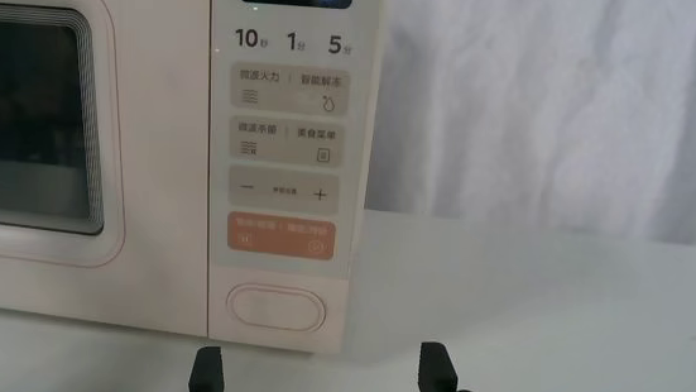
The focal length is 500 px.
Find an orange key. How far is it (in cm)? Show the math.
Location: (282, 235)
Edges: (227, 229), (334, 242)
Span in the image = √((334 − 227)² + (242 − 229)²) = 108 px
Real span ≈ 5.8 cm
Distance = focal length × real span ÷ span in the image = 500 × 5.8 ÷ 108 = 26.9 cm
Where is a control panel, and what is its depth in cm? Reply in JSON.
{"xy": [287, 114], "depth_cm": 24.7}
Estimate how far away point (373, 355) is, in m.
0.32
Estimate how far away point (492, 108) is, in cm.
57.6
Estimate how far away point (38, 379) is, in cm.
27.7
